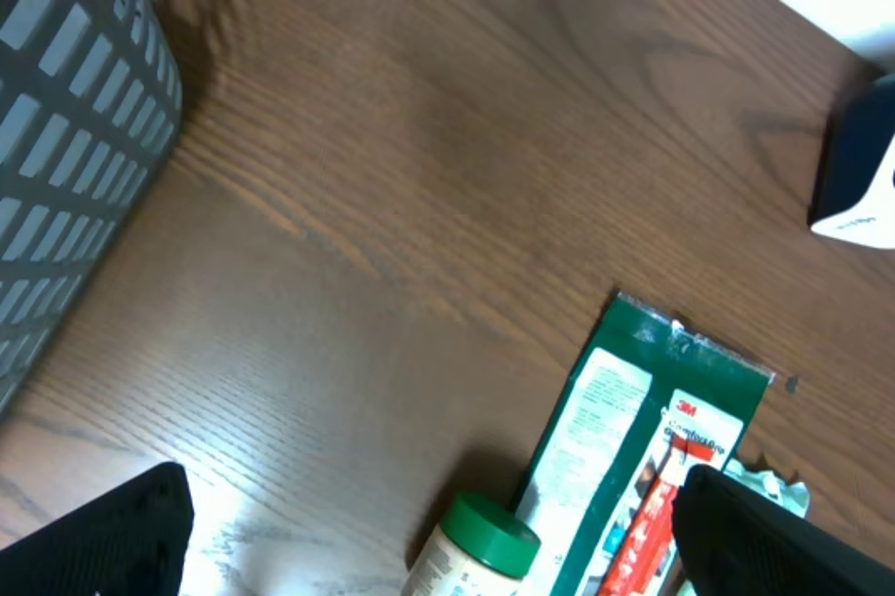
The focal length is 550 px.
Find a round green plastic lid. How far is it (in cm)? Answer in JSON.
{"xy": [482, 528], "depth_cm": 34.1}
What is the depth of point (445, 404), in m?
0.399
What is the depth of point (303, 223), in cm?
38.4
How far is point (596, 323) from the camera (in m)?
0.416
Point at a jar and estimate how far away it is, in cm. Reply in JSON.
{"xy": [475, 561], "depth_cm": 33.8}
